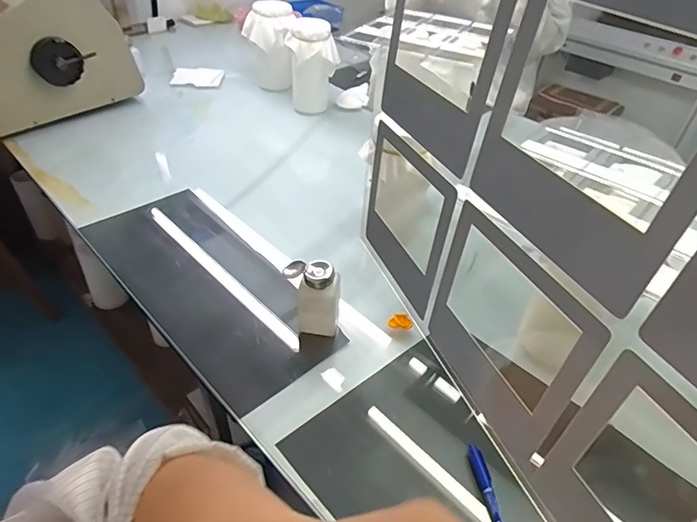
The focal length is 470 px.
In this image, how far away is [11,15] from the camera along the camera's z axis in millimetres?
1110

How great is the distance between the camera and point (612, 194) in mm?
596

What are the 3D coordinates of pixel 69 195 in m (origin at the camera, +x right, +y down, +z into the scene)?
(-0.634, -0.150, 1.061)

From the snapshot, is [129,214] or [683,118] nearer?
[129,214]

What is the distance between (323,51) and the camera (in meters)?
1.148

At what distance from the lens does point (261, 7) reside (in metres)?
1.249

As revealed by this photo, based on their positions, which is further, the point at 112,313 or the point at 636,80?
the point at 636,80

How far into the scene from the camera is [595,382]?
0.162m

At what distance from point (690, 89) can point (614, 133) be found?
590 millimetres

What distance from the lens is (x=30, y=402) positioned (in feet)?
5.667

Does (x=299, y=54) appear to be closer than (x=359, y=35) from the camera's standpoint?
No

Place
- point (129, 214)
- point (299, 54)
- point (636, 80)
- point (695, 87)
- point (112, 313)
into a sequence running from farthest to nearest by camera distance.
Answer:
point (636, 80), point (695, 87), point (112, 313), point (299, 54), point (129, 214)

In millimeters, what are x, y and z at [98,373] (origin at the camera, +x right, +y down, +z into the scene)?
(-947, 426, 1771)

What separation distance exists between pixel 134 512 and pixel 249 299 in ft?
5.580

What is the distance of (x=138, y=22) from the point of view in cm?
171.7

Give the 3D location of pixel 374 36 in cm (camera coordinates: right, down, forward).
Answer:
(5.4, -47.3, 98.4)

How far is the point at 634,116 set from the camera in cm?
219.6

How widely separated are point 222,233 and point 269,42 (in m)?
1.079

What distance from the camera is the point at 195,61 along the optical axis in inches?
78.16

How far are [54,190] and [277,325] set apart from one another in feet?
3.504

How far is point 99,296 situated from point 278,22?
42.32 inches

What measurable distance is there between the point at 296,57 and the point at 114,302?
1050 millimetres

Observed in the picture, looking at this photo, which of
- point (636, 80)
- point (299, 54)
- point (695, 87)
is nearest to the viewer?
point (299, 54)
